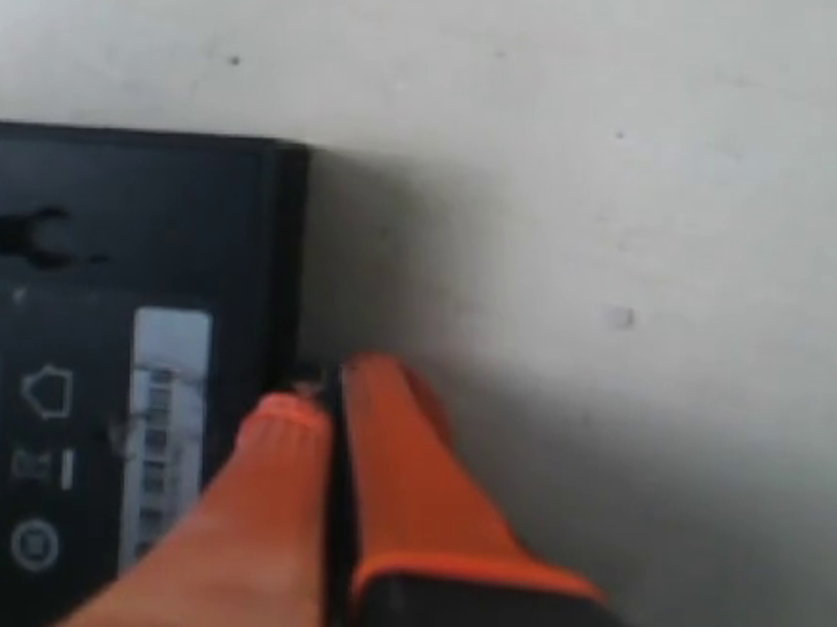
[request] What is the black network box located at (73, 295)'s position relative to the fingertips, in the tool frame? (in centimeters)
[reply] 3.1 cm to the left, 2.1 cm up and 0.4 cm back.
